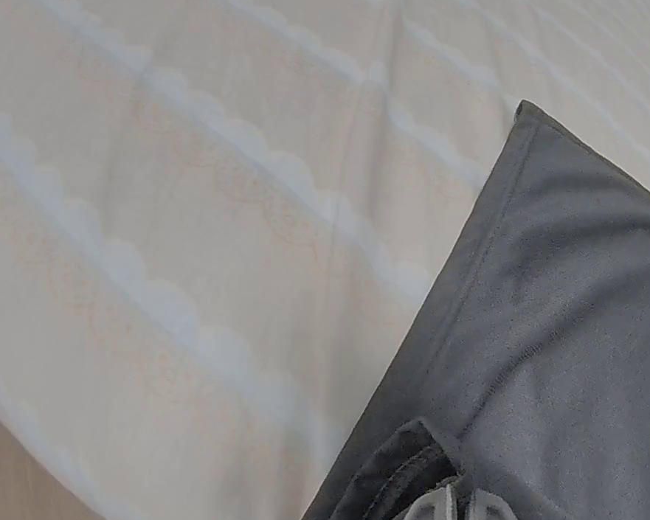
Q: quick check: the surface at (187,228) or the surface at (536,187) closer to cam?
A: surface at (187,228)
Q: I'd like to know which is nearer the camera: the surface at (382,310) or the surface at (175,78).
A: surface at (382,310)
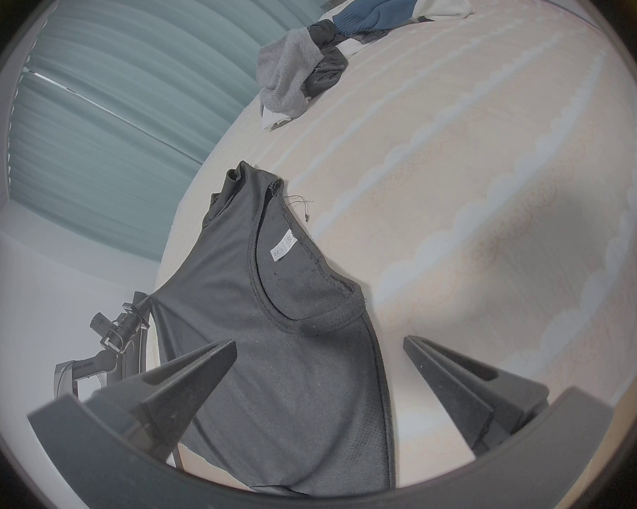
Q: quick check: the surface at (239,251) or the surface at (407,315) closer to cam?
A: surface at (407,315)
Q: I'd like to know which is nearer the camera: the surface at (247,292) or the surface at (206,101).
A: surface at (247,292)
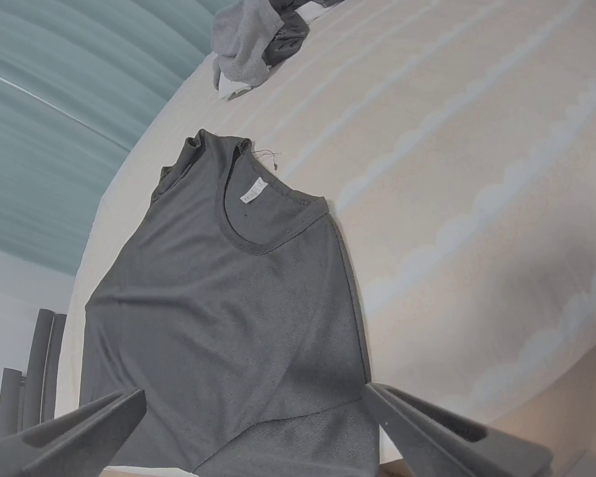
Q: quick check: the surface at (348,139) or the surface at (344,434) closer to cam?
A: surface at (344,434)
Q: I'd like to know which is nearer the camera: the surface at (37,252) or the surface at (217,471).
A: surface at (217,471)
